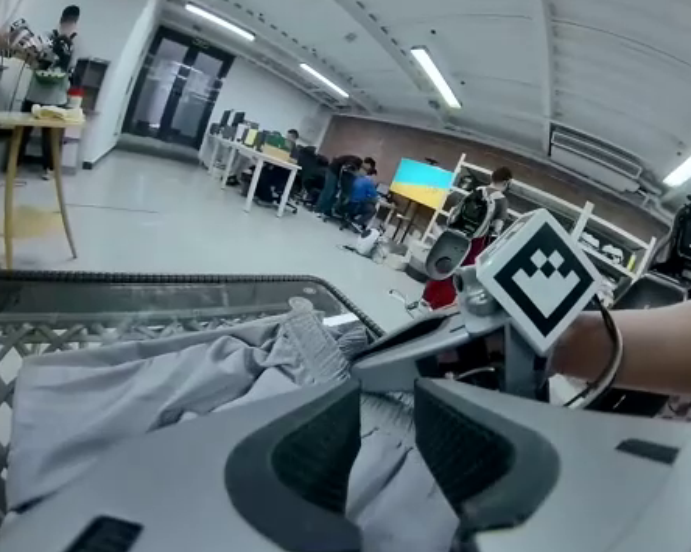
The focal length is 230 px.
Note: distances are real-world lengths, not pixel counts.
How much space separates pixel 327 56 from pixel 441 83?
251.7 centimetres

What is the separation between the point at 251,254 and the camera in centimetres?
194.8

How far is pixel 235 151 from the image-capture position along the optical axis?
3.519m

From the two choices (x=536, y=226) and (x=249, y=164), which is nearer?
(x=536, y=226)

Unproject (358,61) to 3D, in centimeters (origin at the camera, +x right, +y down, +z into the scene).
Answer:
(10.2, -372.6, 321.0)

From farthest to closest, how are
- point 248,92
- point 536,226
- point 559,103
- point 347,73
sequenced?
1. point 248,92
2. point 347,73
3. point 559,103
4. point 536,226

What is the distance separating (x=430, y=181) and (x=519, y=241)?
4.318m

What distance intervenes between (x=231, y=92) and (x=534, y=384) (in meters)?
6.480

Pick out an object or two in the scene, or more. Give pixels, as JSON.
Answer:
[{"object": "grey cloth", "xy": [145, 392]}]

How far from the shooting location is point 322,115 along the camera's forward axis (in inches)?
213.69

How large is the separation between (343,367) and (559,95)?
11.711 ft

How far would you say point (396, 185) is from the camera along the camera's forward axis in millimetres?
4319

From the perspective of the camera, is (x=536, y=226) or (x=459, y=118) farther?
(x=459, y=118)

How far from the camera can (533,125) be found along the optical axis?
242.8 centimetres

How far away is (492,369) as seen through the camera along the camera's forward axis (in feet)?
0.467

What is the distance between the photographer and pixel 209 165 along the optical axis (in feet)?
14.575

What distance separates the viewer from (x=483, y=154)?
3446 mm

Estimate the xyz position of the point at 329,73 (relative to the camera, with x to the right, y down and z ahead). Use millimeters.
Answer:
(-458, -4033, 3845)
